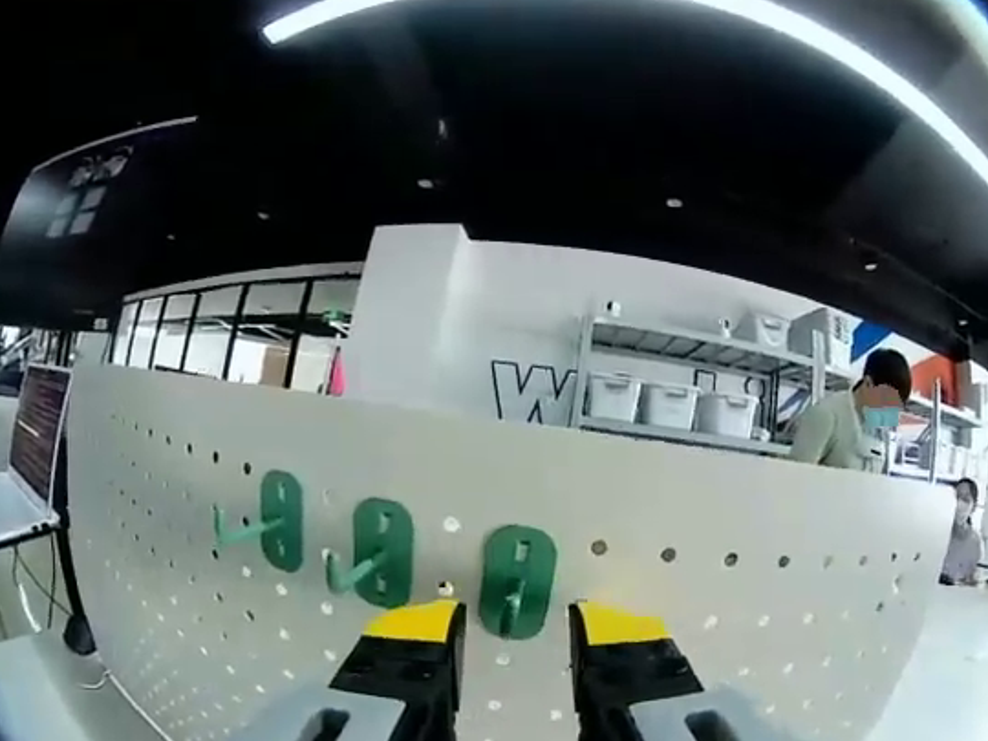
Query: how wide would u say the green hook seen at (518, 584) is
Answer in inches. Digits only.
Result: 1.0
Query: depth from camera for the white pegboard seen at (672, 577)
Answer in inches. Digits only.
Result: 4.8
